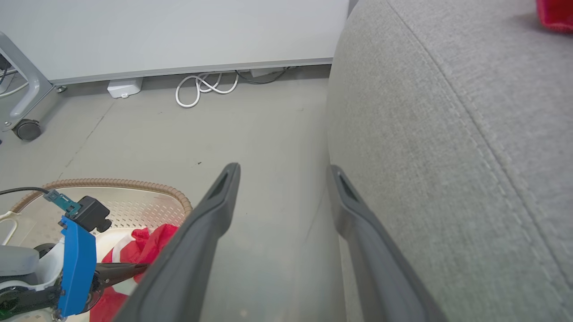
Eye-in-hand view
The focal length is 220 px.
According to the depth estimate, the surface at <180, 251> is 63 millimeters from the camera.
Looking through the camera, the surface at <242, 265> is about 384 millimeters away.
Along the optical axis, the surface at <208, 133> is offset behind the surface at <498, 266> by 496 millimeters.
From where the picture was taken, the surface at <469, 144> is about 107 millimeters away.
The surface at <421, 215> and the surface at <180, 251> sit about 119 millimeters from each other.
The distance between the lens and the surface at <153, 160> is 532 millimeters.
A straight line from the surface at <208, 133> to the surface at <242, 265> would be 345 millimeters long.
